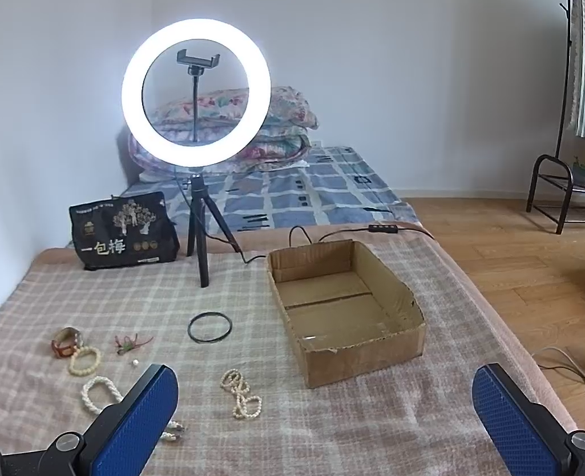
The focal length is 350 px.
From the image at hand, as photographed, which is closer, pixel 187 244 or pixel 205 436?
pixel 205 436

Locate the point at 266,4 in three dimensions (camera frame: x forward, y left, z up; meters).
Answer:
(1.485, 0.158, 1.176)

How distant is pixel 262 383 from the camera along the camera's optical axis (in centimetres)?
41.2

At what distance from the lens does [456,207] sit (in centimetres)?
183.1

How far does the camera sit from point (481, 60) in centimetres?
159.7

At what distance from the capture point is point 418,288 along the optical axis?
57.3 centimetres

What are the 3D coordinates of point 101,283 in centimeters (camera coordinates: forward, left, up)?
(63.9, 39.1, -8.5)

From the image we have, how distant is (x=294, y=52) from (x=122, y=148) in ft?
3.112

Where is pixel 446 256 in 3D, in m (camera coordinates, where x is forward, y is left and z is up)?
(0.700, -0.328, -0.037)

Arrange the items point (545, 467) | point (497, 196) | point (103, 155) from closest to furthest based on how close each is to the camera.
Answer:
point (545, 467) → point (103, 155) → point (497, 196)

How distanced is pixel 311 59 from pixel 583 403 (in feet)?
5.924

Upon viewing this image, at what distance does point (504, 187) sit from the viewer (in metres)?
1.937

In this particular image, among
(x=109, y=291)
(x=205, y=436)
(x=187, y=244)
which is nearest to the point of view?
(x=205, y=436)

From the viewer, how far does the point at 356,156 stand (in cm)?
157.2

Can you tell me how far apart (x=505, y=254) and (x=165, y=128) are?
149.5 cm

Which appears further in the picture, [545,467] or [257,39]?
[257,39]

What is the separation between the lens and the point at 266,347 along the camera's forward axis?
0.470 m

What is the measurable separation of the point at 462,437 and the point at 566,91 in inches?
75.14

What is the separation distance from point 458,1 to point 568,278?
152.9cm

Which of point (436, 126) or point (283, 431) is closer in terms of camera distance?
point (283, 431)

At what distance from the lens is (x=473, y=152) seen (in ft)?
6.059

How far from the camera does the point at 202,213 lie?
635 mm

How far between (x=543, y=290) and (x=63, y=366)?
4.750ft
